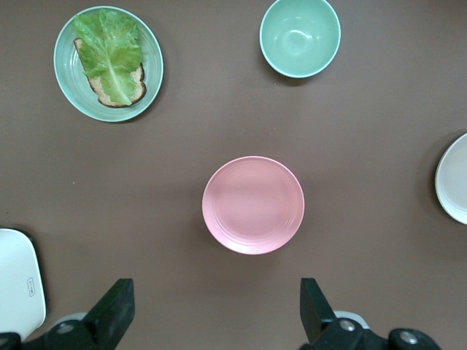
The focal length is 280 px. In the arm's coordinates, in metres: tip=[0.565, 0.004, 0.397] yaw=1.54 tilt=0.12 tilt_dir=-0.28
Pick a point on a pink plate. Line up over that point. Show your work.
Pink plate: at (253, 205)
Where the gripper would land: (236, 169)
Error right in the image ≈ 0.033 m
Error up in the image ≈ -0.074 m
Image right, in the arm's axes = (cos(yaw), sin(yaw)) = (cos(1.54), sin(1.54)) = (0.031, 1.000)
Image up, in the arm's axes = (-sin(yaw), cos(yaw)) = (-1.000, 0.031)
Move = error right · image right + error up · image up = 0.033 · (0.031, 1.000) + (-0.074) · (-1.000, 0.031) = (0.075, 0.031) m
Target = tip + move = (0.565, 0.004) + (0.075, 0.031) = (0.640, 0.035) m
Distance to move = √(0.075² + 0.031²) = 0.081 m
Lined up before the move (within 0.02 m)? 0.081 ≥ 0.02, so no
